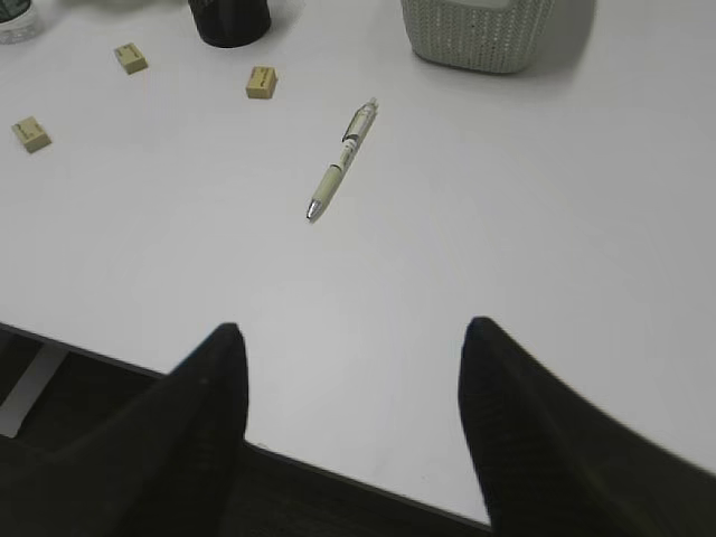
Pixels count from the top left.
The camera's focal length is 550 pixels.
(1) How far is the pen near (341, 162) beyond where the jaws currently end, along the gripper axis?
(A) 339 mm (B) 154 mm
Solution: A
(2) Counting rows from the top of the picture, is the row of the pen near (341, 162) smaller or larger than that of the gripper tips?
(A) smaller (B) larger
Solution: A
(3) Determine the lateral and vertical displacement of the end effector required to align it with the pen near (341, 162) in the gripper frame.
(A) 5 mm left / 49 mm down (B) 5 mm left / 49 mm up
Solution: A
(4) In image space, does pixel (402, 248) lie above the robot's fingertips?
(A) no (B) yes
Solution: B
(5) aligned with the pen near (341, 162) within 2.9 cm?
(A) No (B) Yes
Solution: A
